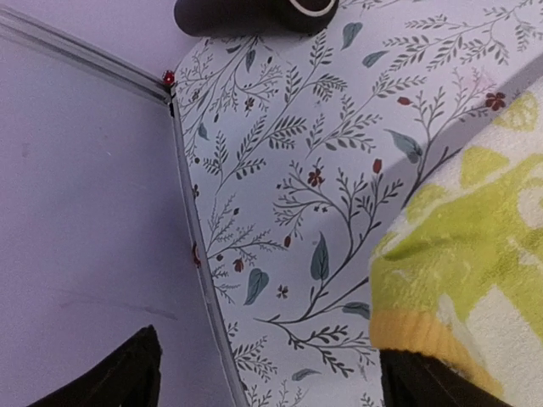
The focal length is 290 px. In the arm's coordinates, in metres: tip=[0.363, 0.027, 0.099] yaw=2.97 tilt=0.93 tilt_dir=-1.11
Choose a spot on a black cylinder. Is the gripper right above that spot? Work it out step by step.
Black cylinder: pixel (255, 11)
Going straight down, the gripper lands at: (364, 312)
Error right in the picture ≈ -0.041 m
Error up in the picture ≈ 0.224 m
Picture right, in the arm's axes = (cos(yaw), sin(yaw)) = (cos(2.97), sin(2.97)) = (-0.985, 0.171)
Picture up, in the arm's axes = (-sin(yaw), cos(yaw)) = (-0.171, -0.985)
Move = error right × picture right + error up × picture up = -0.041 × (-0.985, 0.171) + 0.224 × (-0.171, -0.985) = (0.002, -0.228) m
New position = tip + move = (0.363, 0.027) + (0.002, -0.228) = (0.365, -0.201) m
Length of the move = √(0.002² + (-0.228)²) = 0.228 m
Lined up (within 0.02 m)? 0.228 ≥ 0.02, so no
